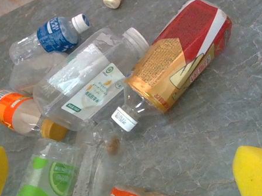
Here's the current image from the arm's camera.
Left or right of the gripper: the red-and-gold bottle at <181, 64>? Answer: right
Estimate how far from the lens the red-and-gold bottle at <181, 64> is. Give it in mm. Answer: 258 millimeters
